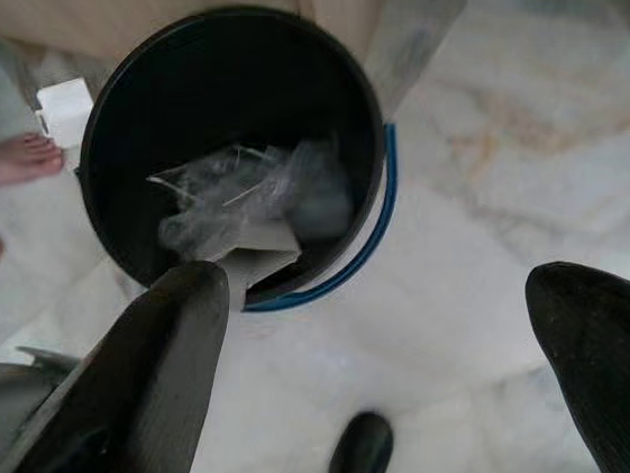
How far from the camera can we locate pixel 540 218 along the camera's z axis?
665 millimetres

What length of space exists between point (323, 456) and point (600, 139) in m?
0.616

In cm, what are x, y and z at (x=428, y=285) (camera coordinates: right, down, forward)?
(16.4, 7.2, 66.4)

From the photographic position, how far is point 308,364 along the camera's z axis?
664 millimetres

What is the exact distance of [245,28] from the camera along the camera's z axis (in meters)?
0.436

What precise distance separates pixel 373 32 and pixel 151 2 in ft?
1.206

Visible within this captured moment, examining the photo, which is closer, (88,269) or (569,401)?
(569,401)

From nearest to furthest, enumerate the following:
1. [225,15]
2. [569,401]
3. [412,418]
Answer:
[569,401] < [225,15] < [412,418]

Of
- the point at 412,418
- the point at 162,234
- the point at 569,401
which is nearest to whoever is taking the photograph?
the point at 569,401

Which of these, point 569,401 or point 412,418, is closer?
point 569,401

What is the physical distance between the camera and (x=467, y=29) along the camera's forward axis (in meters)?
0.719

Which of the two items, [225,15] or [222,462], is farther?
[222,462]

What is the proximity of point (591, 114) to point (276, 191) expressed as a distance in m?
0.488

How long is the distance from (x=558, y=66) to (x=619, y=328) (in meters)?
0.754

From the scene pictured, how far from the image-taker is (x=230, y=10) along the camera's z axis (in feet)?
1.370

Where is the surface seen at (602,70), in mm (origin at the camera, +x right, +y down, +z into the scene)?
(434, -251, 687)

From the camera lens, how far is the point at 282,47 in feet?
1.495

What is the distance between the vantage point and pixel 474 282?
65.8cm

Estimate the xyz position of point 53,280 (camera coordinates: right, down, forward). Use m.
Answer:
(-0.437, 0.073, 0.741)

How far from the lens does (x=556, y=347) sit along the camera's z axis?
0.089m

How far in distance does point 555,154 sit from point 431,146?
18.2 cm

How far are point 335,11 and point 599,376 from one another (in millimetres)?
463

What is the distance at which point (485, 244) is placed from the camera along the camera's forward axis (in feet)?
2.187
